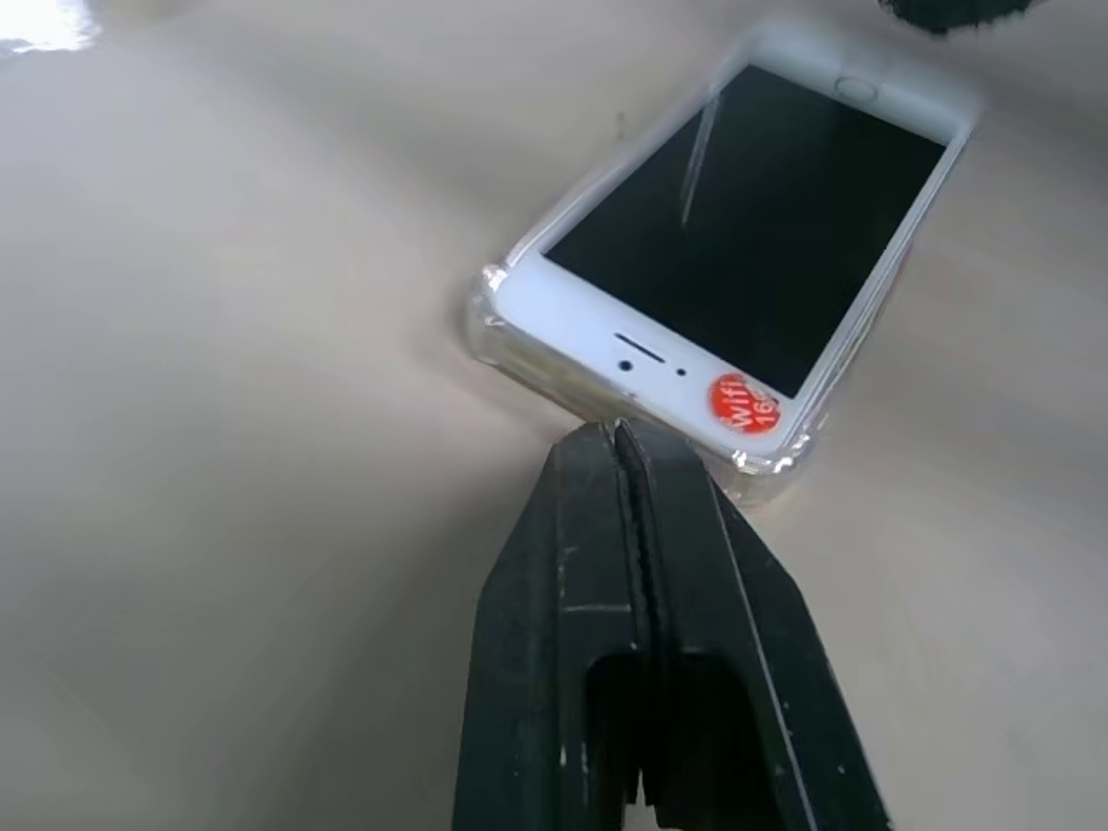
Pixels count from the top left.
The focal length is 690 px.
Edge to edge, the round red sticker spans 0.011 m.
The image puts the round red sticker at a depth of 0.107 m.
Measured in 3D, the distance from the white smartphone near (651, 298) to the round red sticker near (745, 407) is 0.026 m.
